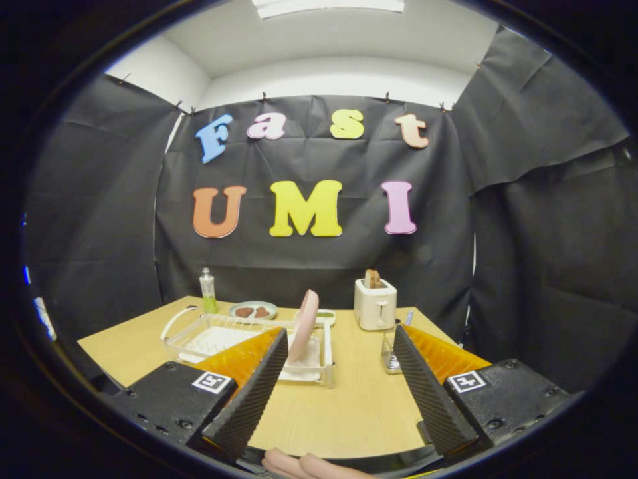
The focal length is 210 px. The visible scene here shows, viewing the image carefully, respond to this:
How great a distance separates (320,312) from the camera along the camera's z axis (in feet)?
2.71

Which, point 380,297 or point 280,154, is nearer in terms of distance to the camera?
point 380,297

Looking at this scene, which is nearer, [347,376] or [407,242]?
[347,376]

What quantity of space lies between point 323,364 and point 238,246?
0.77 metres

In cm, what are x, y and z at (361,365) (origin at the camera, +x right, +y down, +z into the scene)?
(9.3, 35.1, 42.6)

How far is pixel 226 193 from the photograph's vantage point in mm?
1029

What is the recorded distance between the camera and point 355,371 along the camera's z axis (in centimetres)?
40.1

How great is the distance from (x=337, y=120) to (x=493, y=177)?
0.90m

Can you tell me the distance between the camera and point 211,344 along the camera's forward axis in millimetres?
477

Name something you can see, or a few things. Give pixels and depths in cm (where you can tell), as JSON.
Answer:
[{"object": "small green bottle", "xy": [207, 291], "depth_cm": 76.4}, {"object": "white toaster", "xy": [376, 304], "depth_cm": 64.7}, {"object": "white dish rack", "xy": [224, 335], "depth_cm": 54.5}, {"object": "wooden table", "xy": [351, 406]}, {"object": "small clear basket", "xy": [389, 350]}, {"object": "utensil handle", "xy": [408, 317], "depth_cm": 72.8}]

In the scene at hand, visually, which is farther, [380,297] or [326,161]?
[326,161]

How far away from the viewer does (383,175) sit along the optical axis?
1020mm

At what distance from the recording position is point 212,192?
1.03 metres

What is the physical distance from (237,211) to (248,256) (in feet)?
0.86

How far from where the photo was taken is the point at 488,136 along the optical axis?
67.0 centimetres

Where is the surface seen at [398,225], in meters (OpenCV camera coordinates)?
(0.384, -0.078, 0.990)

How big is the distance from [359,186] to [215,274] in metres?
0.89

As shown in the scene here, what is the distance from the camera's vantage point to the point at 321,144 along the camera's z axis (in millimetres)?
1038
